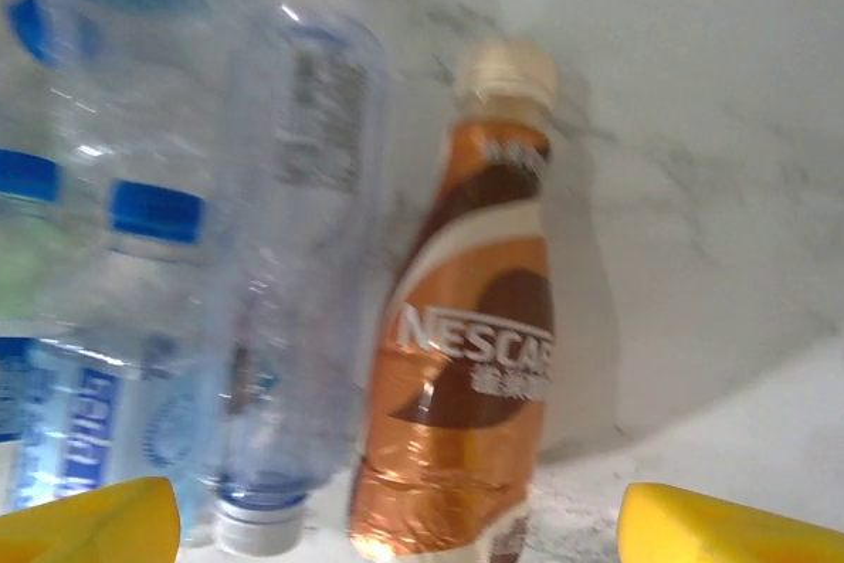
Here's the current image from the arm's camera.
- Sweeping your eyes right to left across the picture, which one do you see second, the orange-and-brown Nescafe-labelled bottle near (457, 403) or the blue-capped bottle near (117, 410)?
- The blue-capped bottle
- Seen from the camera, does reaching the blue-capped bottle near (117, 410) from its right put the hand between the orange-and-brown Nescafe-labelled bottle near (457, 403) and the blue-capped bottle near (117, 410)?
- Yes
